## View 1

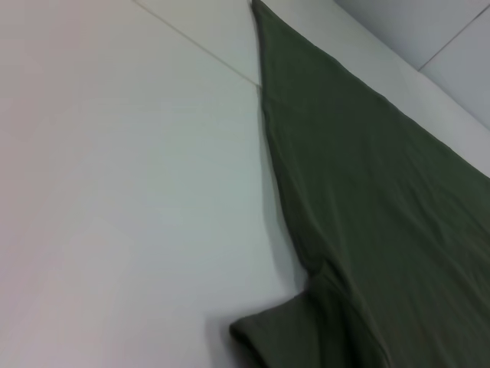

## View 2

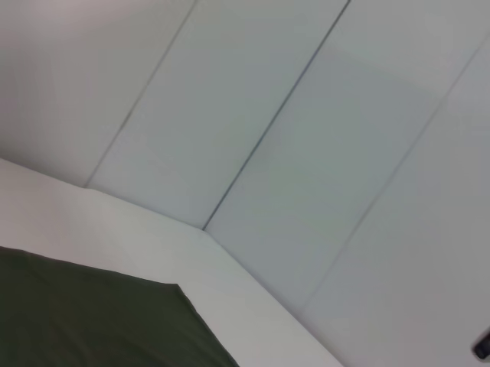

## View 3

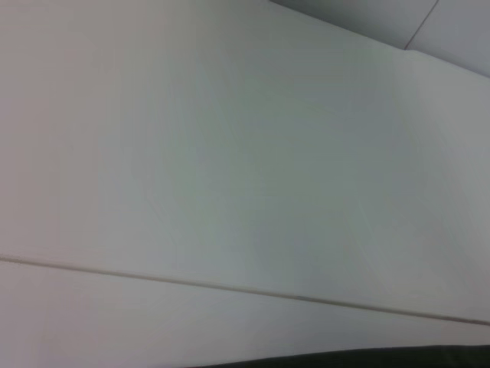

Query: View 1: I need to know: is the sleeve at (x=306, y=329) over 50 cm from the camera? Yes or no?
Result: No
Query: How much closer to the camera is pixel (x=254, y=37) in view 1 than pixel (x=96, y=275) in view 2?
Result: 15.9 cm
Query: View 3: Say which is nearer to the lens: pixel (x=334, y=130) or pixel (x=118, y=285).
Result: Pixel (x=118, y=285)
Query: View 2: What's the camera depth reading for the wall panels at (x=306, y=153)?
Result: 117.3 cm
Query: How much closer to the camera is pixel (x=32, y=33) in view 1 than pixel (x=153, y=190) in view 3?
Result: 10.9 cm
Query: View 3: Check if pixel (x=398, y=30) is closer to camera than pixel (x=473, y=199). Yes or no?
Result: No
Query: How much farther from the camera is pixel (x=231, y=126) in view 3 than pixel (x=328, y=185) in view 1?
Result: 9.8 cm
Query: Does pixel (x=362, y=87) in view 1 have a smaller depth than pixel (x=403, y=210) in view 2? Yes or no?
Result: Yes
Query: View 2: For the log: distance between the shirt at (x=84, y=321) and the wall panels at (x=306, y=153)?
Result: 75.6 cm
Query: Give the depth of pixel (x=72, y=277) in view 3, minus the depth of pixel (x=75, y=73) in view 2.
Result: -60.6 cm
